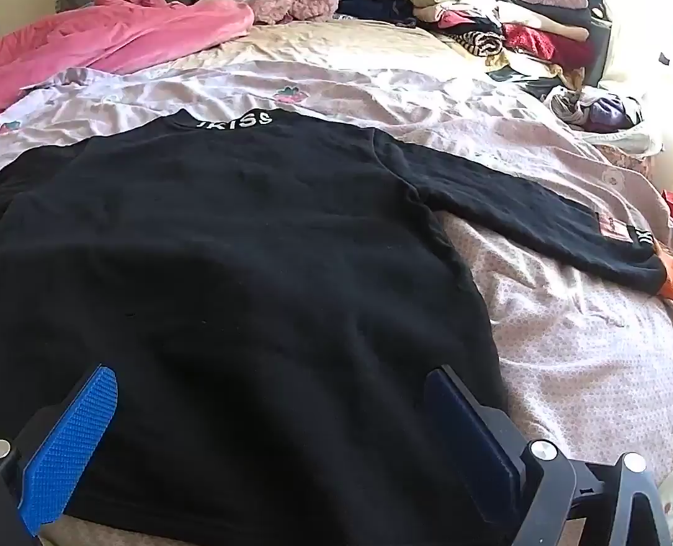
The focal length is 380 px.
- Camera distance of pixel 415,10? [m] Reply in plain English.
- It's roughly 1.577 m from the lens.
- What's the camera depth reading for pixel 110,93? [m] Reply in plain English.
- The camera is 0.547 m from pixel 110,93.
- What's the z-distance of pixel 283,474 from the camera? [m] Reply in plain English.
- Roughly 0.167 m from the viewpoint.
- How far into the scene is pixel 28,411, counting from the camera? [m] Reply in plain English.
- The depth is 0.165 m.
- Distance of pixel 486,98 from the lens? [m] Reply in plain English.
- Its depth is about 0.589 m.
